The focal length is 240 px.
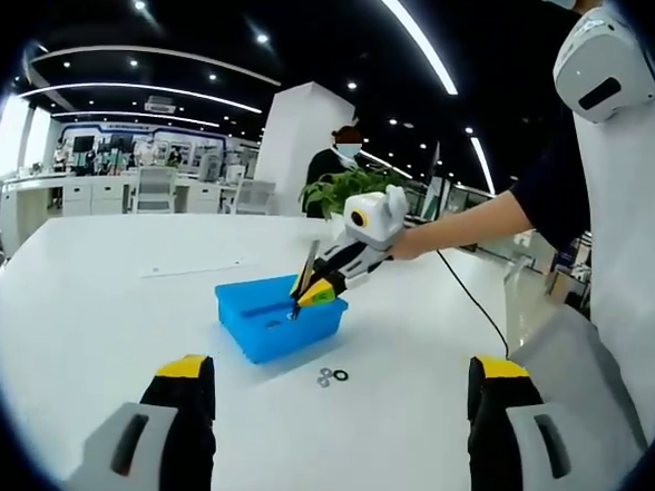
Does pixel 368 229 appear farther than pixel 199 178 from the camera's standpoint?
No

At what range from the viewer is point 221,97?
3959 mm

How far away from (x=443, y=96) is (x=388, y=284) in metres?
3.495

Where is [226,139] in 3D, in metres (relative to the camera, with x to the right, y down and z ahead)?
(-2.786, -2.909, 5.575)

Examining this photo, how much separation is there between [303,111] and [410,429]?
365.9 centimetres

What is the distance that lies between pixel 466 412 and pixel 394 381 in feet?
0.363

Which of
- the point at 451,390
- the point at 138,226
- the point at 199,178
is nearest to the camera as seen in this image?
the point at 451,390

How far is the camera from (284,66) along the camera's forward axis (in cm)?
284.0

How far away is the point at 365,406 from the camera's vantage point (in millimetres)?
215

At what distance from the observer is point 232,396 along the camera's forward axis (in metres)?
0.191

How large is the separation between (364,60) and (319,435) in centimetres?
355.7

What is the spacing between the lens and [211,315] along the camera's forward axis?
12.47 inches

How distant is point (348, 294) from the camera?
50.8 centimetres

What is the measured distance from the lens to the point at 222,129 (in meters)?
5.334

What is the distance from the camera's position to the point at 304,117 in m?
3.123

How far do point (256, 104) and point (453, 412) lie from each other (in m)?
5.576

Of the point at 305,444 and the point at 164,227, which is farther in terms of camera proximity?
the point at 164,227

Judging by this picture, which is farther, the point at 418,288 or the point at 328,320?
the point at 418,288

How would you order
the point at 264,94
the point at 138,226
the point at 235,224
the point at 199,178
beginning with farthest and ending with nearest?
the point at 264,94
the point at 199,178
the point at 235,224
the point at 138,226

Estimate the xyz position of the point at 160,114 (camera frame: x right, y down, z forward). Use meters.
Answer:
(-4.107, -3.236, 3.988)

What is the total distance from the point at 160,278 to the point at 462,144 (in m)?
5.159

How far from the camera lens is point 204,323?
294 mm

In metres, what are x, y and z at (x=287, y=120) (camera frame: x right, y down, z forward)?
(-0.640, -1.964, 3.302)
